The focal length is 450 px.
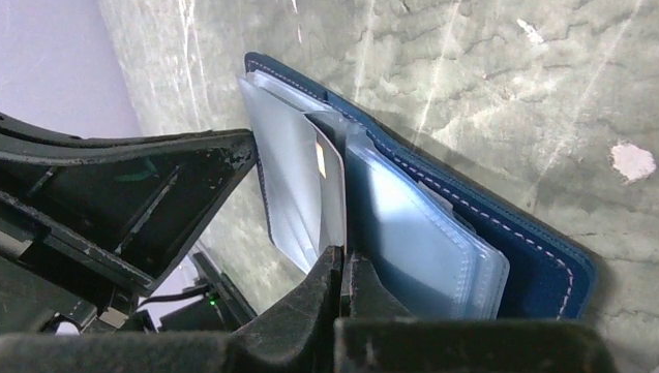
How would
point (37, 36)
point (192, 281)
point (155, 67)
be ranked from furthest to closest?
point (37, 36)
point (192, 281)
point (155, 67)

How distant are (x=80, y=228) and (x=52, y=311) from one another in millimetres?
35

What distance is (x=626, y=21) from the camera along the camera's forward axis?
0.067m

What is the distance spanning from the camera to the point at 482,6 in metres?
0.090

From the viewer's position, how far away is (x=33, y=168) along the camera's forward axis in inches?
7.27

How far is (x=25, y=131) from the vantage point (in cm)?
20.4

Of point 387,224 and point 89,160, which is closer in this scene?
point 387,224

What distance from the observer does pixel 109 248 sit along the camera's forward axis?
0.195m

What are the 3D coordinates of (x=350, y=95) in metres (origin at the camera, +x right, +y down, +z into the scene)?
(0.007, -0.029, 0.144)

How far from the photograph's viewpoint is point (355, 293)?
9.9 cm

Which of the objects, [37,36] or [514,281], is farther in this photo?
[37,36]

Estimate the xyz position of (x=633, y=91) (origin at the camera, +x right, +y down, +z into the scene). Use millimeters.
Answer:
(50, -16, 70)

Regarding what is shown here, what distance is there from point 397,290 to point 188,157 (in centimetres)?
12.0

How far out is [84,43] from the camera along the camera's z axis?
584 millimetres

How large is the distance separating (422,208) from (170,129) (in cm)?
37.6

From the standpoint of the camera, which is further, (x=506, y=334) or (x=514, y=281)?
(x=514, y=281)

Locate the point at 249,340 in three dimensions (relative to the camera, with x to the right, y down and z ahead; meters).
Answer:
(-0.013, 0.025, 0.074)

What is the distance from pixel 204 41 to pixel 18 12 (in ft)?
1.378

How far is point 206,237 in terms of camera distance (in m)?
0.475

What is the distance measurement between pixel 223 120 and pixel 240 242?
0.109 meters

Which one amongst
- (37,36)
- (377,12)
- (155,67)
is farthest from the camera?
(37,36)

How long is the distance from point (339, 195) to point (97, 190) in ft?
0.368

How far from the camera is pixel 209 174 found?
0.214m
